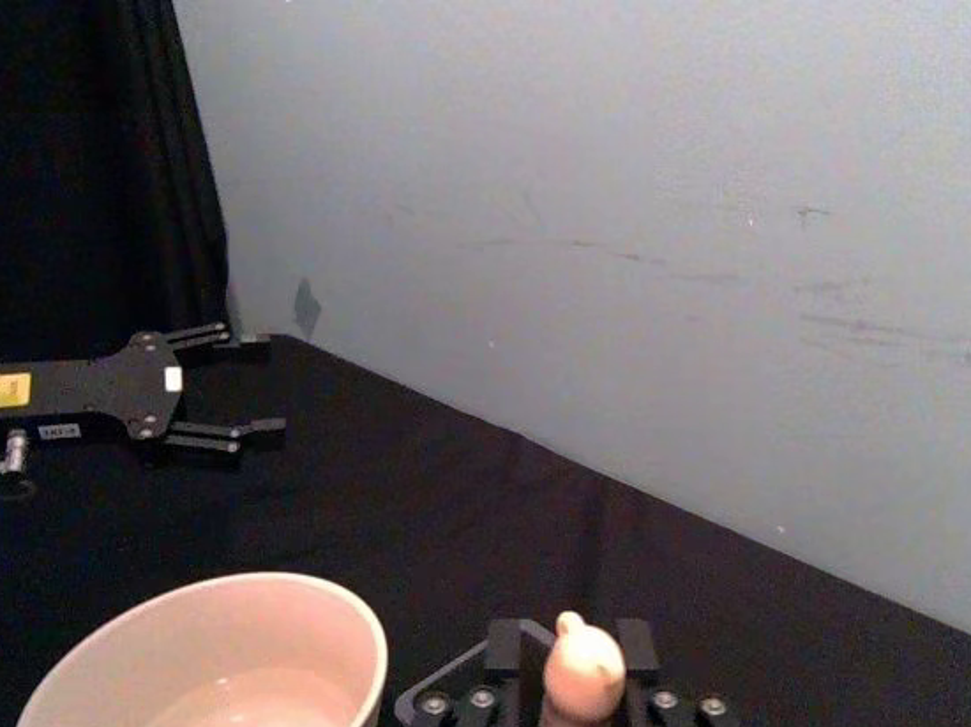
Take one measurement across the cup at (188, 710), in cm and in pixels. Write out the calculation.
Real size ≈ 12.9 cm
Edge pixels: (23, 710), (376, 710)
Apparent size = 376 − 23 = 353 px
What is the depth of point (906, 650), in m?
0.37
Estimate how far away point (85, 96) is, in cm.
84.7
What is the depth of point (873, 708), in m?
0.34
